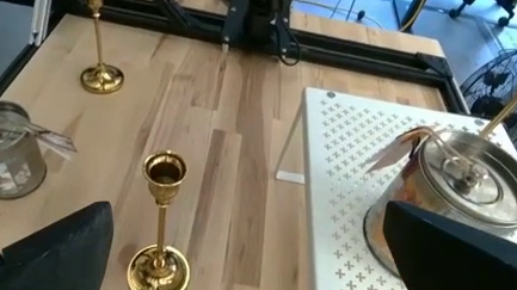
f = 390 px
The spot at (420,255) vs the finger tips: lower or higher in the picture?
lower
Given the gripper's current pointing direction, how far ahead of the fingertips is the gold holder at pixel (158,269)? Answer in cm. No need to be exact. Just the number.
25
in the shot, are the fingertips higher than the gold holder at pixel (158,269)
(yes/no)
yes
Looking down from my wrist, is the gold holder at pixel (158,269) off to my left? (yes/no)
yes
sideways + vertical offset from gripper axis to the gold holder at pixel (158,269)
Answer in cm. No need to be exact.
left 8 and down 21
